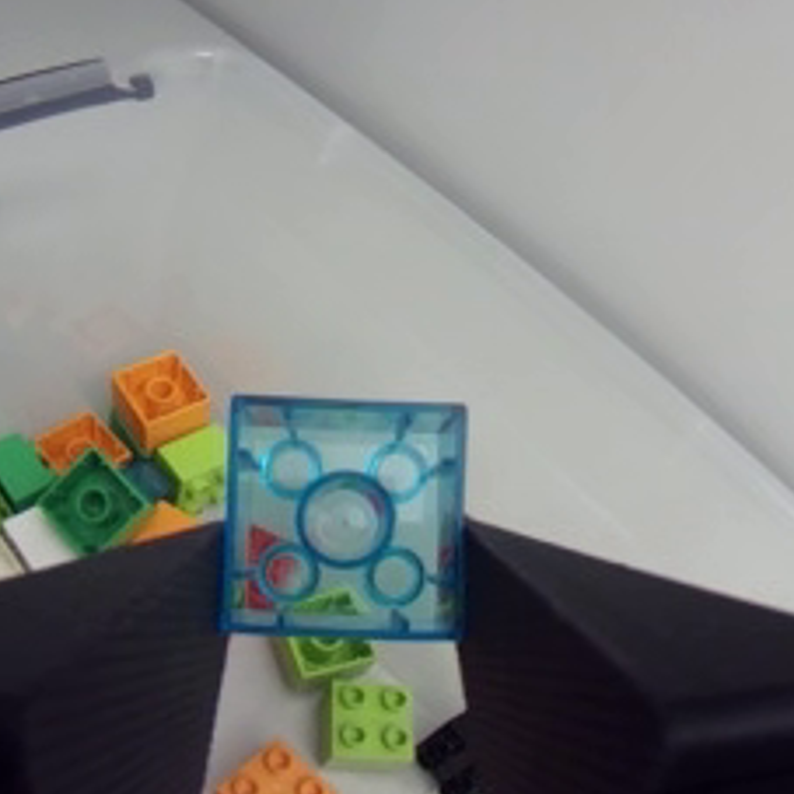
To grasp the blue brick, the gripper must open about 0.030m.
The distance from the camera to the blue brick comes out to 0.099m.
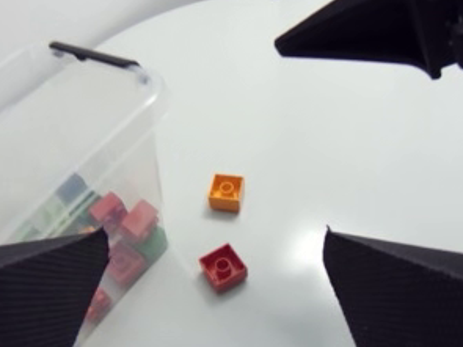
To grasp the red brick, the gripper must open about 0.035m.
The distance from the camera to the red brick comes out to 0.309m.
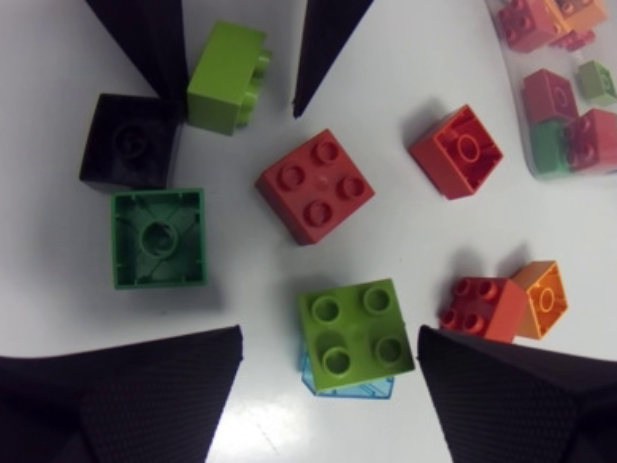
To grasp the green brick, the gripper must open about 0.031m.
The distance from the camera to the green brick comes out to 0.109m.
